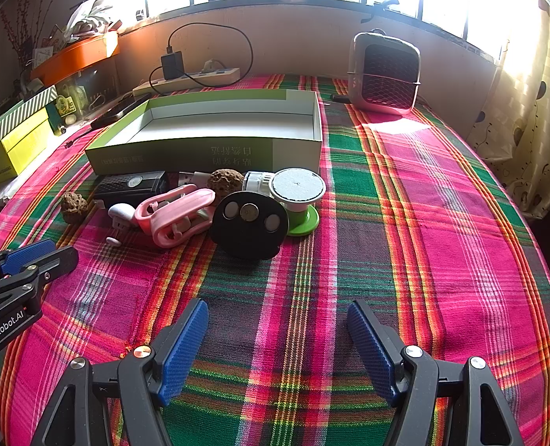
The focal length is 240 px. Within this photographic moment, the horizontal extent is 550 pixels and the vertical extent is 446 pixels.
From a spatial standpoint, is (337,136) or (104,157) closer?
(104,157)

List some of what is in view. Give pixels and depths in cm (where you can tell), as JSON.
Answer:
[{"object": "walnut", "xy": [74, 207], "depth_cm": 15.7}, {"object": "pink clip-shaped gadget", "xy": [175, 216], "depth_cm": 13.8}, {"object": "curtain", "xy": [536, 128]}, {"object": "charger", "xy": [172, 65], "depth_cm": 42.8}, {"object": "small heater", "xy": [385, 73], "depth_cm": 28.1}, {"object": "white-topped green spool", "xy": [297, 198], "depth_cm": 13.5}]

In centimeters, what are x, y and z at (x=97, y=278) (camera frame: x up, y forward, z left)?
(-3.6, 13.0, 12.3)

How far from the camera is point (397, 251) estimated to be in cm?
14.7

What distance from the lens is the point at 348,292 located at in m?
0.127

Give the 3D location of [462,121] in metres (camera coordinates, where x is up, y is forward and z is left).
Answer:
(0.303, 0.489, -0.531)

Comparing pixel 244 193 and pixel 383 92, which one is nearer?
pixel 244 193

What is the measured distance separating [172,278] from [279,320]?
0.068 m

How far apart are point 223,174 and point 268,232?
53 millimetres

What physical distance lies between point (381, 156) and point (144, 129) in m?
0.307

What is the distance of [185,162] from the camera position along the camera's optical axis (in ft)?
0.652

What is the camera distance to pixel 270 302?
12.4 cm

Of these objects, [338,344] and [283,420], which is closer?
[283,420]

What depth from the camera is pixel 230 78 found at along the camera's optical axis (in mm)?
434

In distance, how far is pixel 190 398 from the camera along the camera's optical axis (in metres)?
0.086

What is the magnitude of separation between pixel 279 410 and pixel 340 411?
28 millimetres

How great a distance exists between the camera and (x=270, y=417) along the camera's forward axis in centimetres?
8.2

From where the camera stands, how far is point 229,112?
0.304 meters
